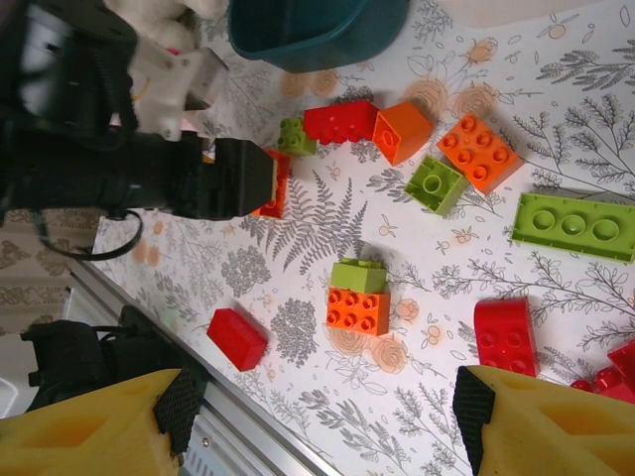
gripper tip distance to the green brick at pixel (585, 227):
21 centimetres
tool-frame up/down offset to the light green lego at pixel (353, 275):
8 centimetres down
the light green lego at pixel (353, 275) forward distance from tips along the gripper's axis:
19 centimetres
